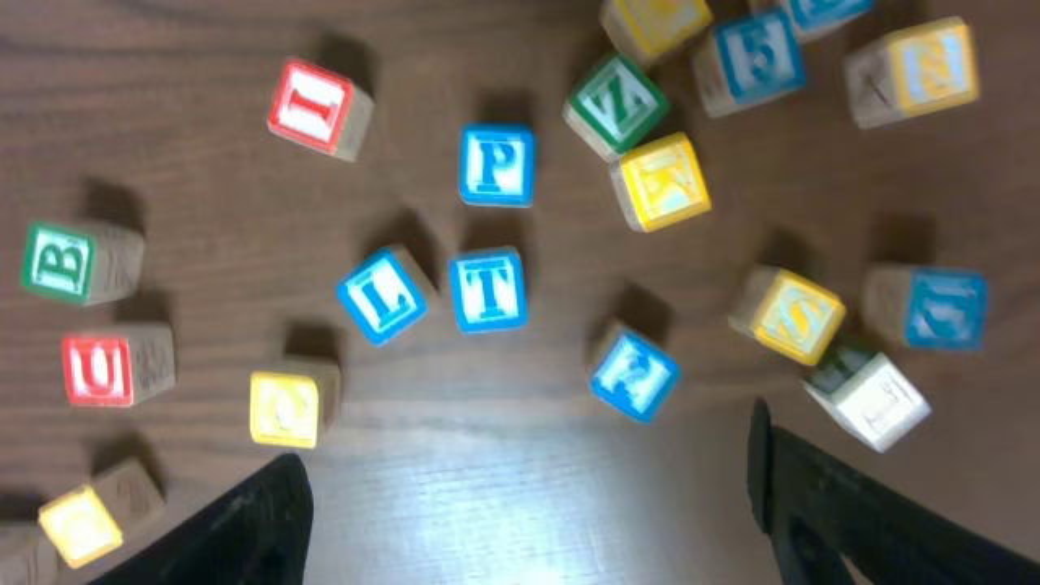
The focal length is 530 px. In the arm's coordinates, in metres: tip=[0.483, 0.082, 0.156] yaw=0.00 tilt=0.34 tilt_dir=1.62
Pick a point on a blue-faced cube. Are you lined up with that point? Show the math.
Blue-faced cube: at (489, 290)
Spot straight below the gripper: (522, 332)
Error right in the image ≈ -0.013 m
Error up in the image ≈ 0.023 m
Image right, in the arm's axes = (cos(yaw), sin(yaw)) = (cos(0.00), sin(0.00)) = (1.000, 0.000)
Image up, in the arm's axes = (-sin(yaw), cos(yaw)) = (0.000, 1.000)
Move = error right · image right + error up · image up = -0.013 · (1.000, 0.000) + 0.023 · (0.000, 1.000) = (-0.013, 0.023) m
Target = tip + move = (0.483, 0.082) + (-0.013, 0.023) = (0.470, 0.105) m
Length of the move = √((-0.013)² + 0.023²) = 0.026 m
Lined up (within 0.02 m)? 0.026 ≥ 0.02, so no
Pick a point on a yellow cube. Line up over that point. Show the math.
Yellow cube: at (77, 522)
Spot straight below the gripper: (522, 332)
Error right in the image ≈ -0.205 m
Error up in the image ≈ -0.087 m
Image right, in the arm's axes = (cos(yaw), sin(yaw)) = (cos(0.00), sin(0.00)) = (1.000, 0.000)
Image up, in the arm's axes = (-sin(yaw), cos(yaw)) = (0.000, 1.000)
Move = error right · image right + error up · image up = -0.205 · (1.000, 0.000) + (-0.087) · (0.000, 1.000) = (-0.205, -0.087) m
Target = tip + move = (0.483, 0.082) + (-0.205, -0.087) = (0.278, -0.005) m
Length of the move = √((-0.205)² + (-0.087)²) = 0.223 m
Lined up to begin with (within 0.02 m)? 0.223 ≥ 0.02, so no
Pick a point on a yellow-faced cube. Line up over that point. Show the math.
Yellow-faced cube: at (788, 311)
Spot straight below the gripper: (522, 332)
Error right in the image ≈ 0.114 m
Error up in the image ≈ 0.015 m
Image right, in the arm's axes = (cos(yaw), sin(yaw)) = (cos(0.00), sin(0.00)) = (1.000, 0.000)
Image up, in the arm's axes = (-sin(yaw), cos(yaw)) = (0.000, 1.000)
Move = error right · image right + error up · image up = 0.114 · (1.000, 0.000) + 0.015 · (0.000, 1.000) = (0.114, 0.015) m
Target = tip + move = (0.483, 0.082) + (0.114, 0.015) = (0.597, 0.097) m
Length of the move = √(0.114² + 0.015²) = 0.115 m
Lined up to begin with (within 0.02 m)? 0.115 ≥ 0.02, so no
